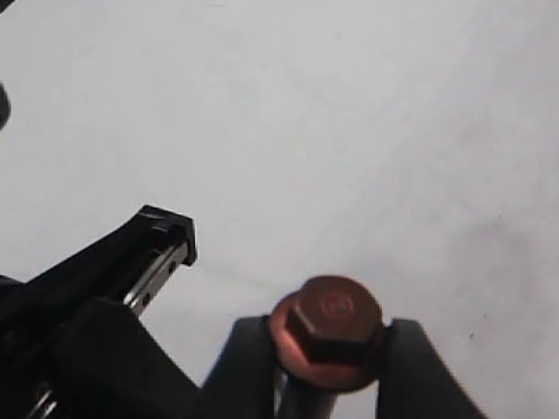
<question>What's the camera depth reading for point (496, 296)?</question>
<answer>Roughly 31.1 centimeters.</answer>
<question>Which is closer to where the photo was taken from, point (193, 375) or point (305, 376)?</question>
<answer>Point (305, 376).</answer>
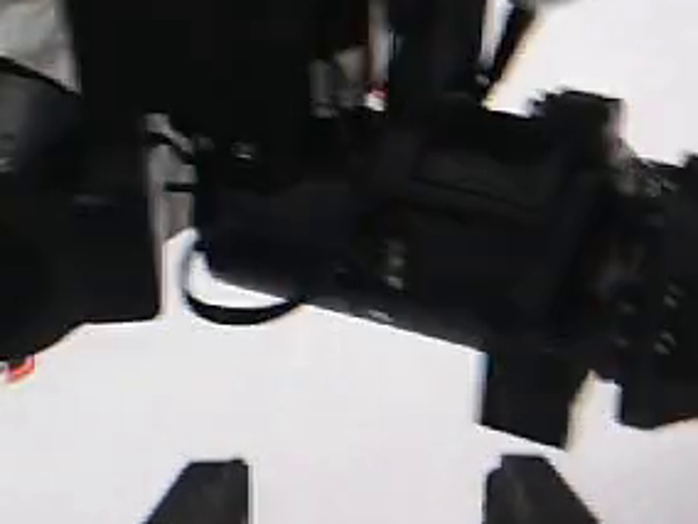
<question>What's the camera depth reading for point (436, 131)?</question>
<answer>Roughly 26.9 centimeters.</answer>
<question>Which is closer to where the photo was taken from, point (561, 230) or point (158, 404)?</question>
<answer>Point (561, 230).</answer>
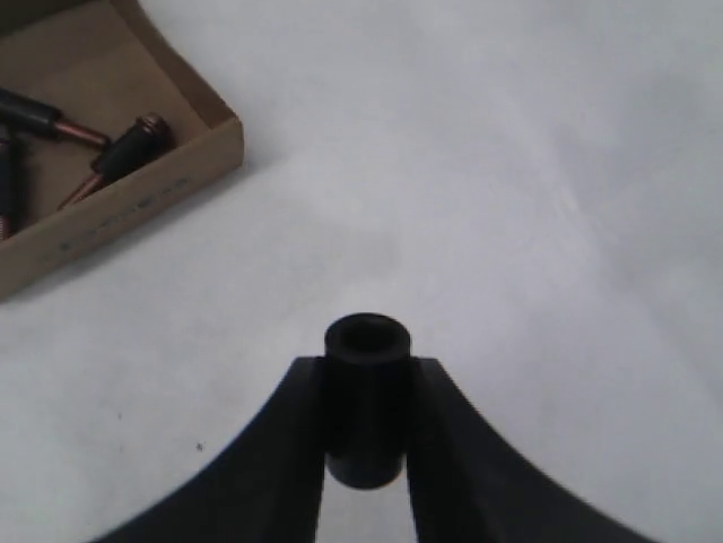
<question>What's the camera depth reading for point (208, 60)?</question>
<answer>Roughly 35.0 centimeters.</answer>
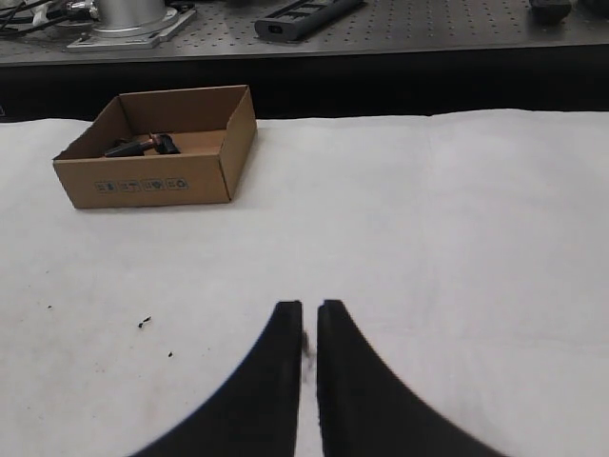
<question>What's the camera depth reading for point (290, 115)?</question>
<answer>Roughly 57.4 centimeters.</answer>
